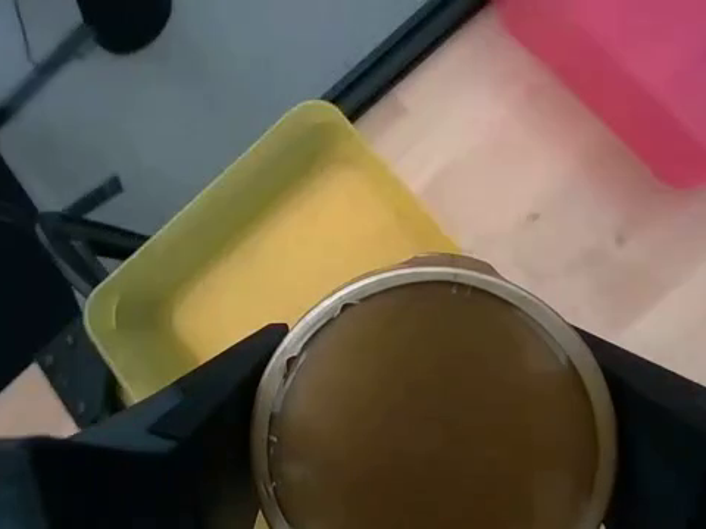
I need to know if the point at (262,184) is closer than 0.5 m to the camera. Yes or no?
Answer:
Yes.
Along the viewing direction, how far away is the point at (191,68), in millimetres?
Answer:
The point at (191,68) sits about 1313 mm away.
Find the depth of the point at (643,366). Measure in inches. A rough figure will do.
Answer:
It's 3 in away.
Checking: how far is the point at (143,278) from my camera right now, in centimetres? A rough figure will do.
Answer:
It's about 29 cm away.
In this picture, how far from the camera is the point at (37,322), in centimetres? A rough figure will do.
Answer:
The depth is 113 cm.
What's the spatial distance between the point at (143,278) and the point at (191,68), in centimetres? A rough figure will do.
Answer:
That's roughly 120 cm.
